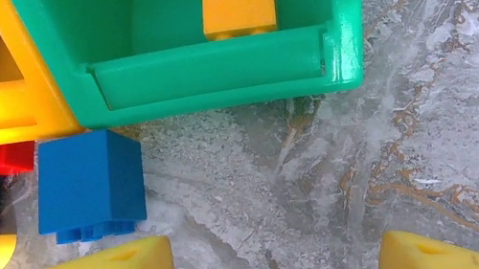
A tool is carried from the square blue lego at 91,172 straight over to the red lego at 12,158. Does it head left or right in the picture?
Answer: left
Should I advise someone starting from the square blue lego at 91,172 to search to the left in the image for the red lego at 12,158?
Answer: yes
